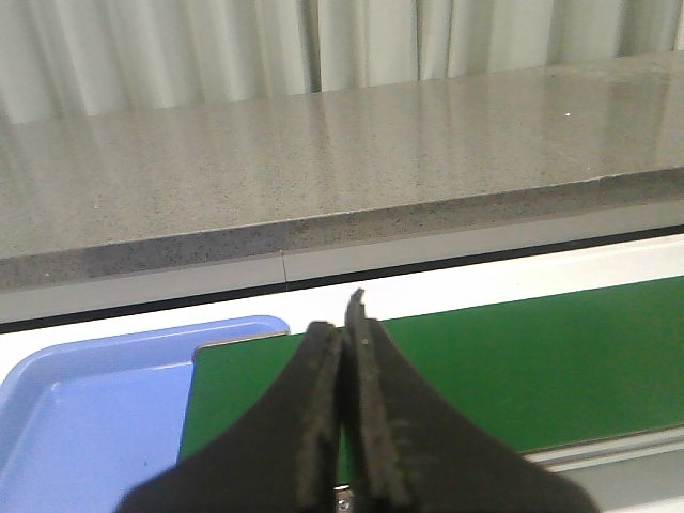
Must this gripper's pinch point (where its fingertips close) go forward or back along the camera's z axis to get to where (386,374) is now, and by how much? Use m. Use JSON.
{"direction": "back", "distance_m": 0.030}

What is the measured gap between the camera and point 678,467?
33.9cm

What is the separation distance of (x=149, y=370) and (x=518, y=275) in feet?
1.358

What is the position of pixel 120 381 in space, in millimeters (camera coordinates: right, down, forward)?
(-212, 139, 505)

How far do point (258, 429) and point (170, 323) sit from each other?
1.779ft

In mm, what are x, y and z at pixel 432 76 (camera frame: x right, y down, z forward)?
(191, -338, 1127)

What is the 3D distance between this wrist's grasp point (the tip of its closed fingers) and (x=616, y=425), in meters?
0.283

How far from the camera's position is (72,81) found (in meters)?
1.026

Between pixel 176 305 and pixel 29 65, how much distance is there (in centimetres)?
69.8

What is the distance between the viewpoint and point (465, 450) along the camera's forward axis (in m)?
0.063

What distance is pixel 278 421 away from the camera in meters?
0.072

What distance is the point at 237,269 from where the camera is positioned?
0.599 meters

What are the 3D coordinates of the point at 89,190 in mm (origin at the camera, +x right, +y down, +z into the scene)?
(-334, -58, 700)

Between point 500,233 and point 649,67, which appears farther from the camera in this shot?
point 649,67

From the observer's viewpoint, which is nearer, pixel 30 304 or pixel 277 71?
pixel 30 304

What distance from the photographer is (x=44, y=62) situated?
1.020m

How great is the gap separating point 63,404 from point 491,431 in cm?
37.9

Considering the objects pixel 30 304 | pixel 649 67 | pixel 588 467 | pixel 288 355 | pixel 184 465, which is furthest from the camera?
pixel 649 67

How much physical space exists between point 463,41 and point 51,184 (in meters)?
0.825

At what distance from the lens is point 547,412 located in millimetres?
343

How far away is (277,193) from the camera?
64.8cm

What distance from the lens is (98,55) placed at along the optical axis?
3.323ft

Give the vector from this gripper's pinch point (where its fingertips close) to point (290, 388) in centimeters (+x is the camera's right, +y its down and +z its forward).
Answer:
(-0.8, -0.9, -3.4)

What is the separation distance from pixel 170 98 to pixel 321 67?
12.28 inches

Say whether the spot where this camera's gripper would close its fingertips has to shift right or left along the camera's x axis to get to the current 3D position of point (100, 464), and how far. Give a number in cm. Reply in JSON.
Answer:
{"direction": "left", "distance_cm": 19.2}

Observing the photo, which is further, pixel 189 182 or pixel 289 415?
pixel 189 182

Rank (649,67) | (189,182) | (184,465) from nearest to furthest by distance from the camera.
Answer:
1. (184,465)
2. (189,182)
3. (649,67)
